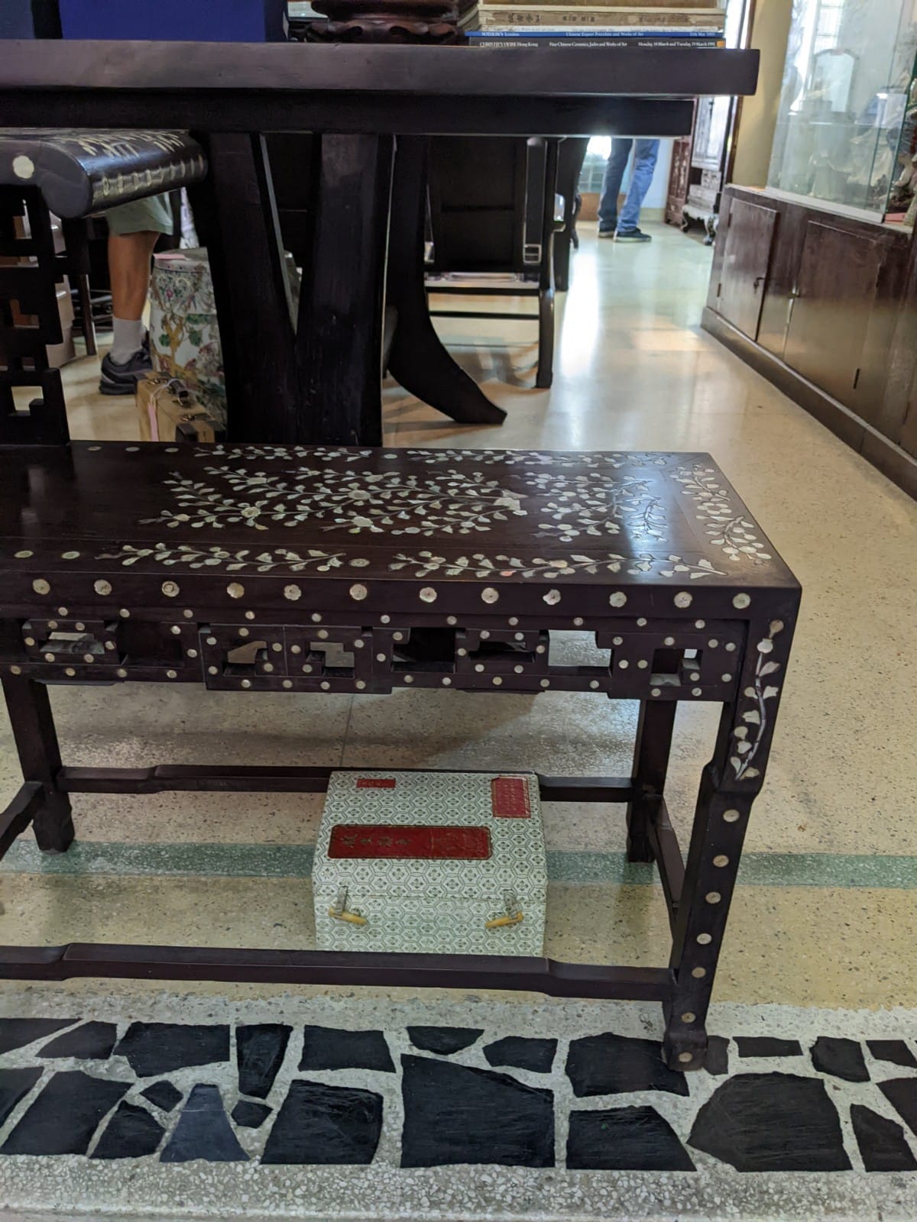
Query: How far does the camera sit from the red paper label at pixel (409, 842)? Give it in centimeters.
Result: I'd say 173.8 centimeters.
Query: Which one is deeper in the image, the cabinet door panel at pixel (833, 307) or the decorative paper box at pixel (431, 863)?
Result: Probably the cabinet door panel.
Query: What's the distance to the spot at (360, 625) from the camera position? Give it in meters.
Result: It's about 1.472 meters away.
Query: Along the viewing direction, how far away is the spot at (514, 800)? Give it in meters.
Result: It's 1.817 meters away.
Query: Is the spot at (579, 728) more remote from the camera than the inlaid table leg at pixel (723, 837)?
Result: yes
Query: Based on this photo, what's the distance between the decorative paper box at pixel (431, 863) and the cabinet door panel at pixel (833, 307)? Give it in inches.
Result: I get 106.2 inches.
